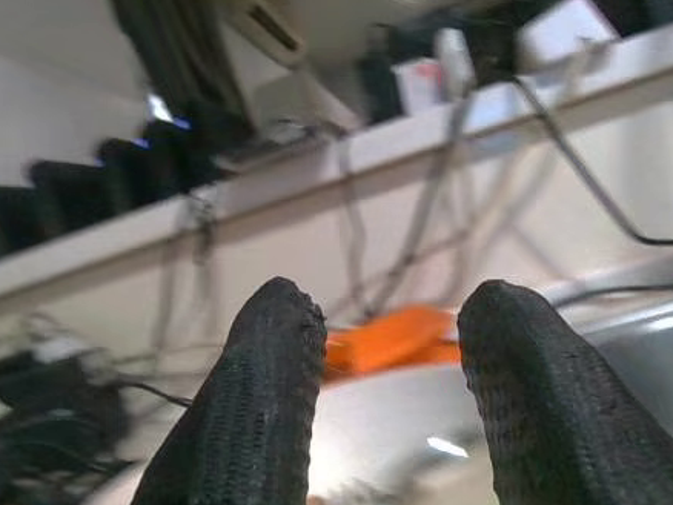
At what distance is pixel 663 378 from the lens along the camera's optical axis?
505mm

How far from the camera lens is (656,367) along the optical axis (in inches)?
19.90

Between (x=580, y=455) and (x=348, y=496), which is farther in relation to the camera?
(x=348, y=496)

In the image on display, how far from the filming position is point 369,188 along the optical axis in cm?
65.2

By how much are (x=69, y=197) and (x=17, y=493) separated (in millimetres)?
441

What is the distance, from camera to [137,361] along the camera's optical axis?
2.402 feet

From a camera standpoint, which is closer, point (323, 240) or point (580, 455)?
point (580, 455)

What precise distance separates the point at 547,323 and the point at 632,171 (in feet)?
1.95

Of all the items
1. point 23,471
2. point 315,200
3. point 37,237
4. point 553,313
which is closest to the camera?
point 553,313

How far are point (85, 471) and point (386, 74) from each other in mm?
508

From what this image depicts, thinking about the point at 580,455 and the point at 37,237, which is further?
the point at 37,237

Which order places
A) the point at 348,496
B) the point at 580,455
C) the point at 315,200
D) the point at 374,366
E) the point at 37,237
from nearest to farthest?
the point at 580,455 < the point at 348,496 < the point at 374,366 < the point at 315,200 < the point at 37,237

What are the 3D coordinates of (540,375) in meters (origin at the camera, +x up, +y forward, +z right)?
(-0.014, 0.071, 0.024)

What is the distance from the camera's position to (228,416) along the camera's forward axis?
0.07 m

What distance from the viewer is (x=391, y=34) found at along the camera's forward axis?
0.68 meters

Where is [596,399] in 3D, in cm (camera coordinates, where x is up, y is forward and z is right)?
(-1.6, 6.6, 2.8)

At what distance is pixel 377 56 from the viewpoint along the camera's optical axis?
2.285 feet

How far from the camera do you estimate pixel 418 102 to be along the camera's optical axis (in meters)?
0.68

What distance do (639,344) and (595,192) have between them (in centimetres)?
17.4

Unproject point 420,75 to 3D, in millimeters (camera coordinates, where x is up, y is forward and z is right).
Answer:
(193, 678, 92)

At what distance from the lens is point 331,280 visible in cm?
66.8

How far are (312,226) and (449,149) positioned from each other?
168mm

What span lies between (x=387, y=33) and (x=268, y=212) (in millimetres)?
239
